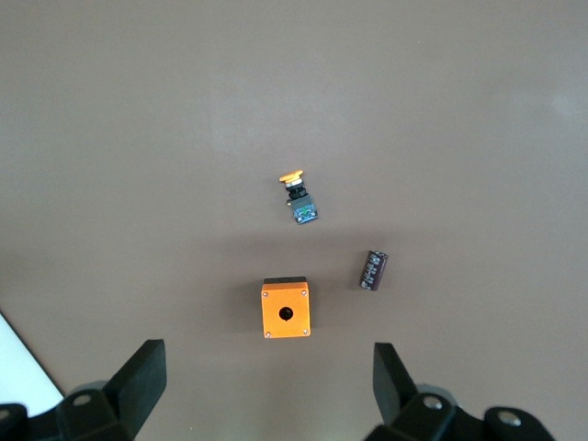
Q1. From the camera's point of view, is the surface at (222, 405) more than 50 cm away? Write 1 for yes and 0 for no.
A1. 1

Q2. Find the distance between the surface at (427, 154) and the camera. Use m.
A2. 0.571 m.

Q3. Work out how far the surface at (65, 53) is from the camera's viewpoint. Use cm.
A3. 53.4 cm.

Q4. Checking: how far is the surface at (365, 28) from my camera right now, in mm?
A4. 538 mm.

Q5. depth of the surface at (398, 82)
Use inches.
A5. 21.8 in.

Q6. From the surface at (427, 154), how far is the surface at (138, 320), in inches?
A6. 21.9 in.

